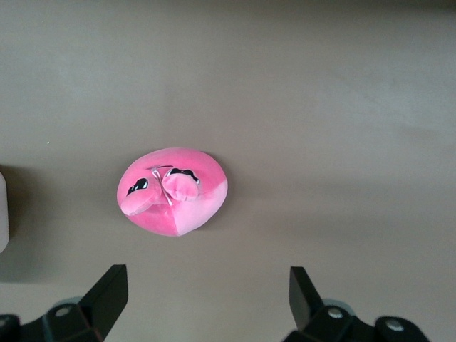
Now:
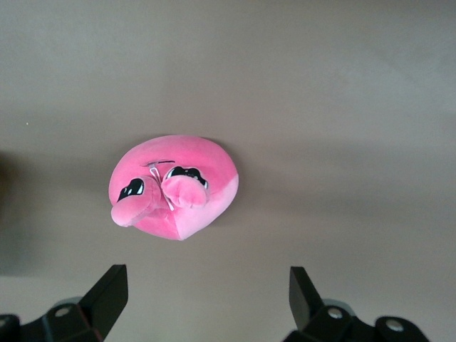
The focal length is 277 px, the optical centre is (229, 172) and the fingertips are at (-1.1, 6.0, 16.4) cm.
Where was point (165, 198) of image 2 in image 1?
[165, 194]
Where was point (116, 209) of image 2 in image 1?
[125, 201]
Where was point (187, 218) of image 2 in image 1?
[184, 213]
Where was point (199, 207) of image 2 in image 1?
[192, 199]
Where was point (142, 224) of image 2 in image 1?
[145, 221]
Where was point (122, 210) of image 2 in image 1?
[130, 200]
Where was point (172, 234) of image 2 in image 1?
[170, 229]
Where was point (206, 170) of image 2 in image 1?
[198, 173]
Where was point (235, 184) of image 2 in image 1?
[224, 187]
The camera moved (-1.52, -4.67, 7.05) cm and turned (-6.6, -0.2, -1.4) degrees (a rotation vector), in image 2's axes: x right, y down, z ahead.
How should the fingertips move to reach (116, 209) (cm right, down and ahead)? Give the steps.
In image 1: (125, 201)
Lens distortion: small
With the camera's turn undone = (125, 201) rotated by (6.6, 0.2, 1.4) degrees = (126, 166)
Shift in y = 166 - 209 = -43 px
Pixels from centre = 166 - 172 = -6 px
Depth = (focal length * move down - pixels from centre * move ahead) / shift = (277 * (-4.67) - (-6) * 7.05) / (-43) = (-1293.59 - (-42.3)) / (-43) = -1251.29 / (-43) = 29.1 cm
Right of the camera = (x - centre x) * depth / focal length = (116 - 229) * 29.1 / 277 = -11.9 cm
Down from the camera = (y - centre y) * depth / focal length = (209 - 172) * 29.1 / 277 = 3.9 cm
Offset = (right, down, depth) - fingertips = (-11.9, 3.9, 29.1) - (-1.1, 6.0, 16.4) = (-10.8, -2.1, 12.7) cm
If I closed now, would that point be between the fingertips? no
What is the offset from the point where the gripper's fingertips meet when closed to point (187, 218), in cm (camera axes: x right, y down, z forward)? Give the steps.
In image 1: (184, 213)
Lens distortion: small
With the camera's turn undone = (184, 213) rotated by (6.6, 0.2, 1.4) degrees = (185, 180)
Shift in y = 180 - 218 = -38 px
Pixels from centre = 180 - 172 = 8 px
Depth = (focal length * move down - pixels from centre * move ahead) / shift = (277 * (-4.67) - 8 * 7.05) / (-38) = (-1293.59 - 56.4) / (-38) = -1349.99 / (-38) = 35.5 cm
Right of the camera = (x - centre x) * depth / focal length = (187 - 229) * 35.5 / 277 = -5.4 cm
Down from the camera = (y - centre y) * depth / focal length = (218 - 172) * 35.5 / 277 = 5.9 cm
Offset = (right, down, depth) - fingertips = (-5.4, 5.9, 35.5) - (-1.1, 6.0, 16.4) = (-4.3, -0.1, 19.1) cm
If I closed now, would that point be between the fingertips? no
